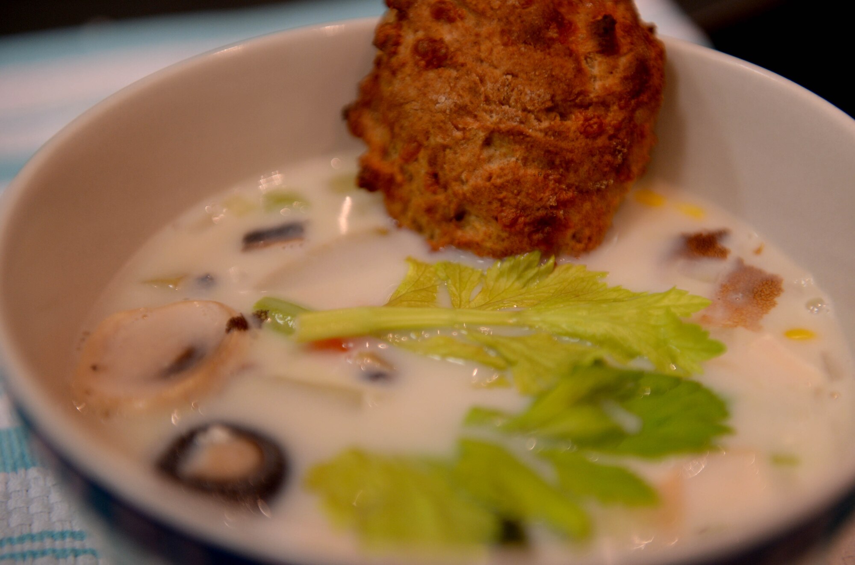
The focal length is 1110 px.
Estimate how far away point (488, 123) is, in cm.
18.8
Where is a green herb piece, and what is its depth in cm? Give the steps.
Position in the image: (538, 313)
Edges: (305, 313), (722, 347)
Apparent span = √((722 − 305)² + (347 − 313)²) = 418 px
Physical span ≈ 6.6 cm
Distance = focal length × physical span / apparent span = 1110 × 6.6 / 418 = 17.5 cm
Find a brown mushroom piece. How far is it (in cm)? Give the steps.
Position in the image: (159, 357)
Edges: (72, 386), (246, 326)
Apparent span = √((246 − 72)² + (386 − 326)²) = 184 px
Physical span ≈ 2.9 cm
Distance = focal length × physical span / apparent span = 1110 × 2.9 / 184 = 17.5 cm
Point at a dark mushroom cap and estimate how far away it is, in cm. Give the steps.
Position in the image: (214, 475)
Edges: (163, 453), (286, 472)
Apparent span = √((286 − 163)² + (472 − 453)²) = 124 px
Physical span ≈ 1.7 cm
Distance = focal length × physical span / apparent span = 1110 × 1.7 / 124 = 15.2 cm
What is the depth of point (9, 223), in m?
0.17
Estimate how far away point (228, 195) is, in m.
0.22
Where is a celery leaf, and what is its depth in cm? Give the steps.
Position in the image: (620, 412)
Edges: (471, 412), (727, 415)
Apparent span = √((727 − 471)² + (415 − 412)²) = 256 px
Physical span ≈ 3.7 cm
Distance = focal length × physical span / apparent span = 1110 × 3.7 / 256 = 16.0 cm
